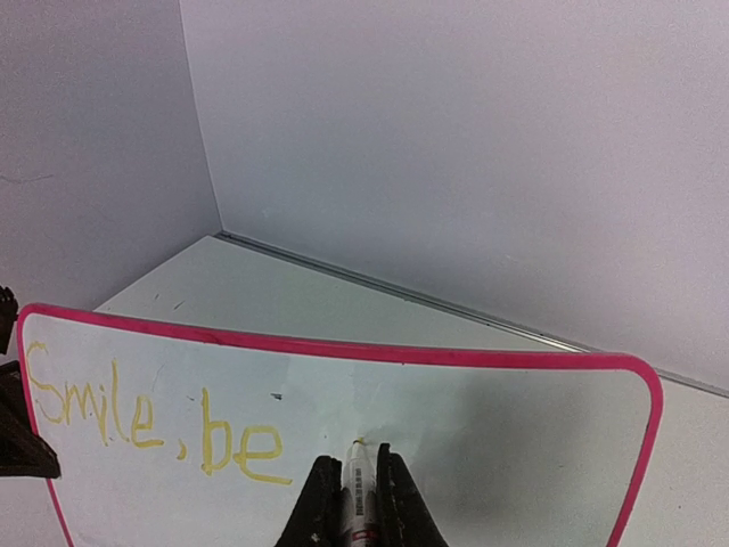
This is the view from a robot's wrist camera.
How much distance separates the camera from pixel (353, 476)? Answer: 80 millimetres.
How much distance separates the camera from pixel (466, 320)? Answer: 534 millimetres.
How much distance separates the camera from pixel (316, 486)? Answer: 74 millimetres.
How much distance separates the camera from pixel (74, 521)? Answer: 187 millimetres.
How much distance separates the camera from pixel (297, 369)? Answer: 150 millimetres.
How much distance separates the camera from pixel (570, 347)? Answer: 480 millimetres.
